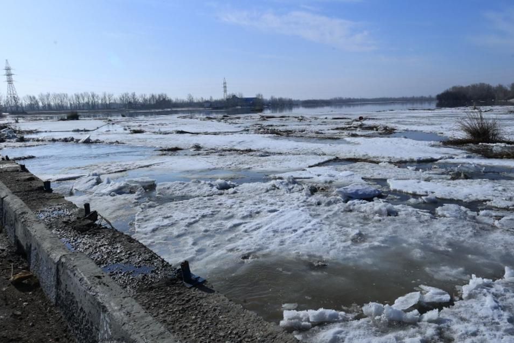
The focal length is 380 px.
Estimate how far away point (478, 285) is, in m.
4.059
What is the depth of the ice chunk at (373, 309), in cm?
355.3
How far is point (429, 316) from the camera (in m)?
3.473
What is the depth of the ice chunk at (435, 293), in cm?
384.6
